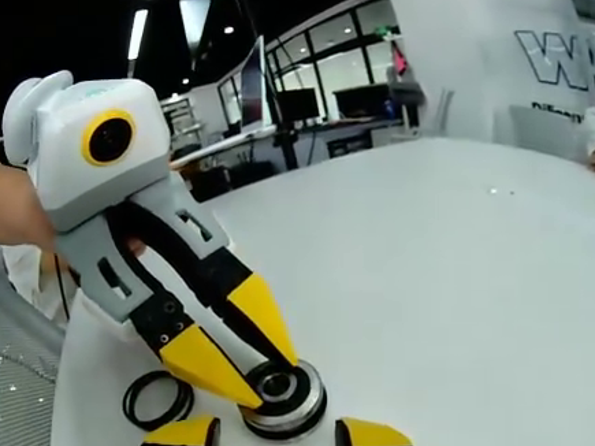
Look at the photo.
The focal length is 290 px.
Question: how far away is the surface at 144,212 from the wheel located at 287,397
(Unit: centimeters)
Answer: roughly 11.5 cm

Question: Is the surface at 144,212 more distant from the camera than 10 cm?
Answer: Yes

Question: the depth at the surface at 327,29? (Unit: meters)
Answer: 2.946 m or so.

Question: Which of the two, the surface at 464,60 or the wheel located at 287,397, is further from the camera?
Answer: The surface at 464,60, it's more distant.

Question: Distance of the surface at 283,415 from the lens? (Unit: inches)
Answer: The camera is 4.0 in from the surface at 283,415.

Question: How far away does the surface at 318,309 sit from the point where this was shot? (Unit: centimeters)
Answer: The surface at 318,309 sits about 19.2 cm away.

